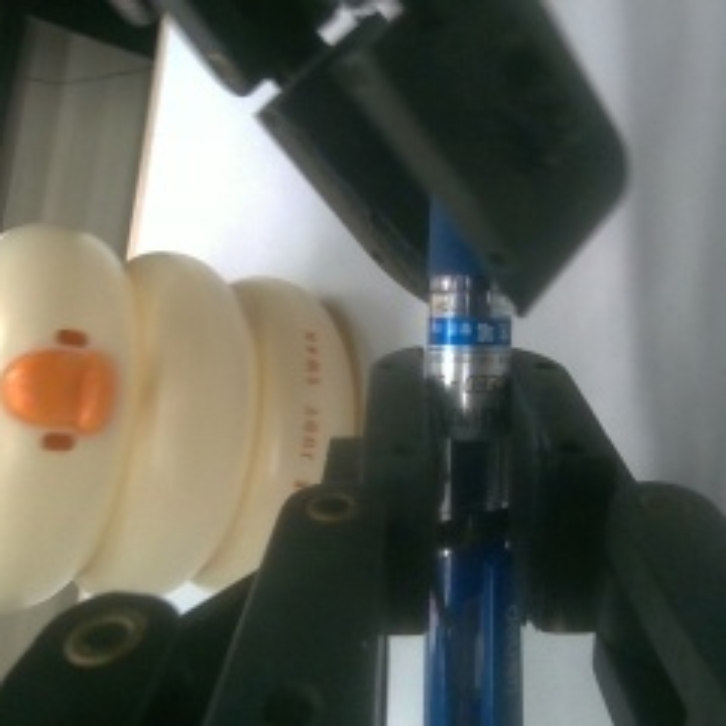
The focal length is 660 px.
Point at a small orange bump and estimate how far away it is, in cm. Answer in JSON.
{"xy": [58, 382], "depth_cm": 13.8}
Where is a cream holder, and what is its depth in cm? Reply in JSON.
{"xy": [146, 403], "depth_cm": 15.6}
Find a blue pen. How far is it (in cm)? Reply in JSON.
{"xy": [473, 636], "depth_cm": 8.2}
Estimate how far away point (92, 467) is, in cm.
14.6
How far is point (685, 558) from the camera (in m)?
0.062
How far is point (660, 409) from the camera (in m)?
0.124
